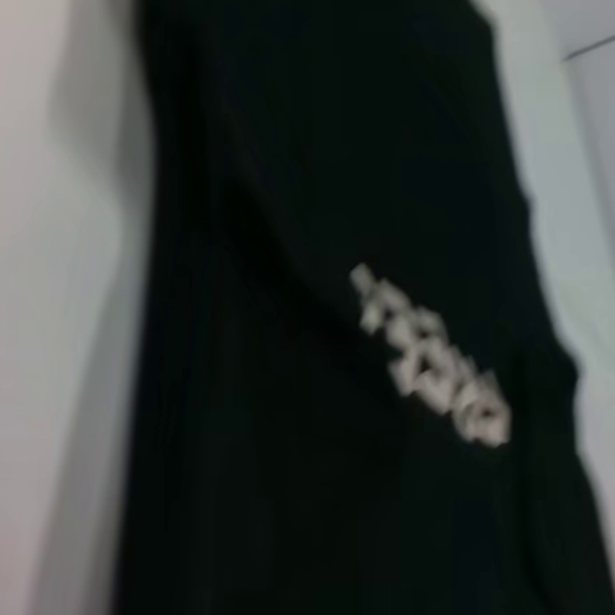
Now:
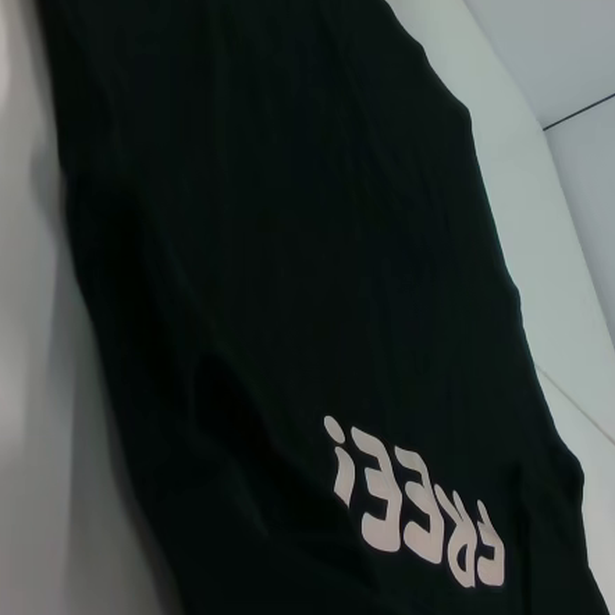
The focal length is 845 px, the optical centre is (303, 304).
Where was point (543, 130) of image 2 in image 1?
[565, 59]
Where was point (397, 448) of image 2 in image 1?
[422, 307]
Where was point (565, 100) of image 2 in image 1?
[591, 30]
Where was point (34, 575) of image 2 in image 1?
[125, 326]
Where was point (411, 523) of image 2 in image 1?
[426, 373]
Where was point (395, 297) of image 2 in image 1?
[423, 178]
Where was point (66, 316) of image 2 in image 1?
[147, 124]
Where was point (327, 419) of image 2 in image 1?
[359, 267]
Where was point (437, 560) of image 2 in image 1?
[444, 410]
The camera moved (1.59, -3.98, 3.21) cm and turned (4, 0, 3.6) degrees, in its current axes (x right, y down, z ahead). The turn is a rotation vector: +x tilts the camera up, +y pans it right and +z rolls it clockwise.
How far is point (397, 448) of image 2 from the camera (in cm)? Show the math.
Same point in image 1: (422, 307)
Lens distortion: small
Without the rotation = (422, 307) rotated by (-4, 0, -3.6) degrees = (424, 359)
Parallax in y = 359 - 448 = -89 px
Pixels from centre = 359 - 304 = 55 px
Depth = (focal length * move down - pixels from centre * move ahead) / parallax = (845 * (-3.98) - 55 * 3.21) / (-89) = (-3363.1 - 176.55) / (-89) = -3539.65 / (-89) = 39.8 cm
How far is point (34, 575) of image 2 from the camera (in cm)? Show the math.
Same point in image 1: (125, 326)
Lens distortion: small
Without the rotation = (125, 326) rotated by (-4, 0, -3.6) degrees = (128, 396)
Parallax in y = 396 - 575 = -179 px
Pixels from centre = 396 - 304 = 92 px
Depth = (focal length * move down - pixels from centre * move ahead) / parallax = (845 * (-3.98) - 92 * 3.21) / (-179) = (-3363.1 - 295.32) / (-179) = -3658.42 / (-179) = 20.4 cm
